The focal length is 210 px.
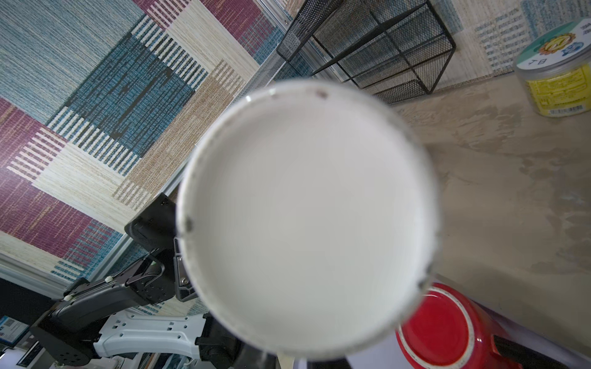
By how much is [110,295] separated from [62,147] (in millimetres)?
480

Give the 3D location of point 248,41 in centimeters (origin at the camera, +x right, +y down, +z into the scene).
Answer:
(-14.9, -44.8, 70.6)

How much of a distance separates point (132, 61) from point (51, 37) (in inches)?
6.85

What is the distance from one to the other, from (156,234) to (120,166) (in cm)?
47.5

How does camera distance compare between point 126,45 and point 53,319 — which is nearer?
point 53,319

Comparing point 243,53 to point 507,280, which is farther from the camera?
point 243,53

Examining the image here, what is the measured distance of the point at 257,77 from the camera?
2.279 ft

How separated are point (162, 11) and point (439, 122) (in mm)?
809

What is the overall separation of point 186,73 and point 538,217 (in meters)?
0.83

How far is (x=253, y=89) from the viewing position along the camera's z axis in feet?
2.28

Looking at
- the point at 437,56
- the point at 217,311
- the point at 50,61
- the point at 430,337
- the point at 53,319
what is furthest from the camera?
the point at 50,61

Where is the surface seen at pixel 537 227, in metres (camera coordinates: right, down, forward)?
(0.300, 0.052, 0.253)

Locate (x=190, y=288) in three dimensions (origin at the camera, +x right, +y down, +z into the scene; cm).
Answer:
(-10.4, 10.3, 21.3)

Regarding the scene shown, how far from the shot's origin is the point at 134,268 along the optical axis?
0.34 metres

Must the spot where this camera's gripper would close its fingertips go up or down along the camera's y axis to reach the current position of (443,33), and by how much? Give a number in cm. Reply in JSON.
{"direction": "up", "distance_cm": 34.5}

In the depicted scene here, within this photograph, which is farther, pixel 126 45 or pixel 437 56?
pixel 126 45

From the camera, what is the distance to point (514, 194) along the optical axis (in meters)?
0.29

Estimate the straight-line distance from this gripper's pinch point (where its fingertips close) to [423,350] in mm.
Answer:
194

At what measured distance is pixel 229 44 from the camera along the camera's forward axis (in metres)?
0.69

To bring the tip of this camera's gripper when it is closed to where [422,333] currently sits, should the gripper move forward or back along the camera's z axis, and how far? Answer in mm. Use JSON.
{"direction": "forward", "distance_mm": 113}

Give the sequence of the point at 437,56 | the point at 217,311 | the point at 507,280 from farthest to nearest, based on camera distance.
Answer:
the point at 437,56
the point at 507,280
the point at 217,311

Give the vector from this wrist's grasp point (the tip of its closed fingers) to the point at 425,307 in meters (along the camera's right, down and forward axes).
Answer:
(0.141, 0.073, 0.123)

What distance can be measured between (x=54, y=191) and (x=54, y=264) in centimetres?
19.8

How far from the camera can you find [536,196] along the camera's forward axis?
0.27m

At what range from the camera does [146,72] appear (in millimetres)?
615

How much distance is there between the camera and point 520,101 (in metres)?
0.36

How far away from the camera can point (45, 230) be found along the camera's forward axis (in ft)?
1.89
